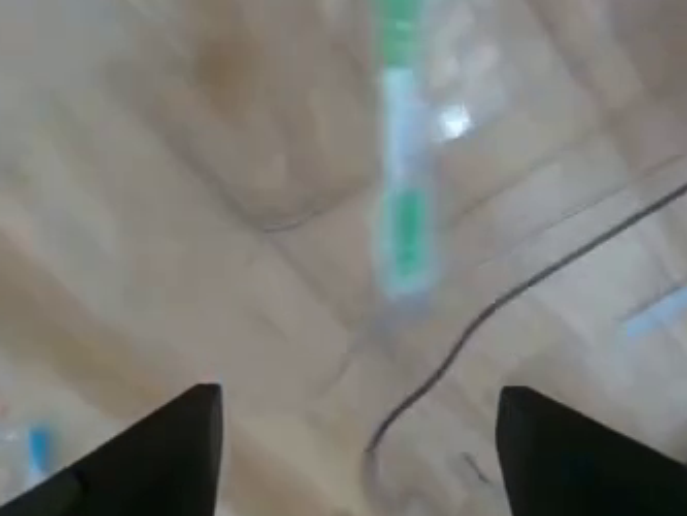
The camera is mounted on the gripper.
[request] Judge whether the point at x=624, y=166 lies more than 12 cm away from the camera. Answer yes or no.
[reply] Yes.
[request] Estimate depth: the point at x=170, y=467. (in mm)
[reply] Roughly 75 mm.
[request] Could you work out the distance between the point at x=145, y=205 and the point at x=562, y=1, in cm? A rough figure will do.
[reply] Roughly 17 cm.
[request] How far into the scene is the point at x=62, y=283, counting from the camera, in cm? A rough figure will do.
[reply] Roughly 27 cm.
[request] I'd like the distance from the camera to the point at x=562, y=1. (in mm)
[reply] Roughly 251 mm.
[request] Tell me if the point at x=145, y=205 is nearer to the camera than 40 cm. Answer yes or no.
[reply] Yes.
